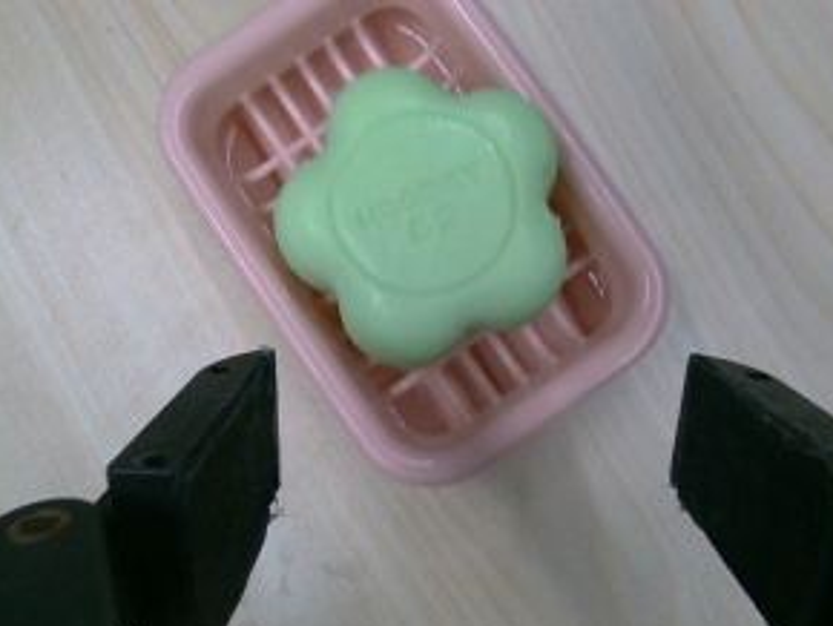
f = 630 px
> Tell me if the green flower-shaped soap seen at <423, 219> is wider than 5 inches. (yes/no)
no
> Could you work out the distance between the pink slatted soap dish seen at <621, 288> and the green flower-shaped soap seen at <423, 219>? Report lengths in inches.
2 inches
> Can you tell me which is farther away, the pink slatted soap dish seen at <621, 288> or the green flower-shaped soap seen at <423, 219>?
the pink slatted soap dish
